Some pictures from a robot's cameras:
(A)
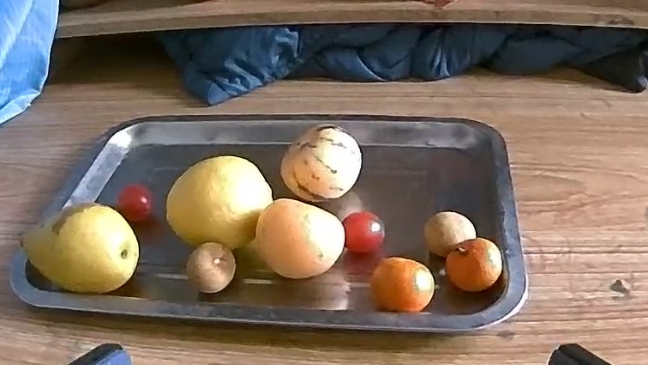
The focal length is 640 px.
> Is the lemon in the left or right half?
left
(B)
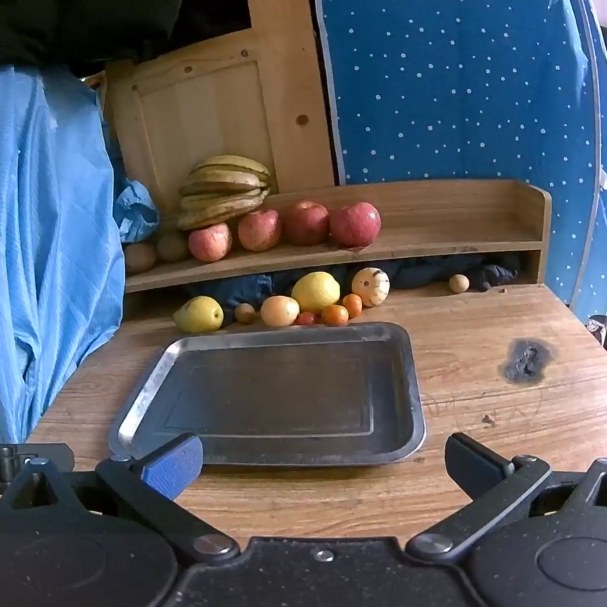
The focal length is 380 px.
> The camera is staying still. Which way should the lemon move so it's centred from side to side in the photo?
right
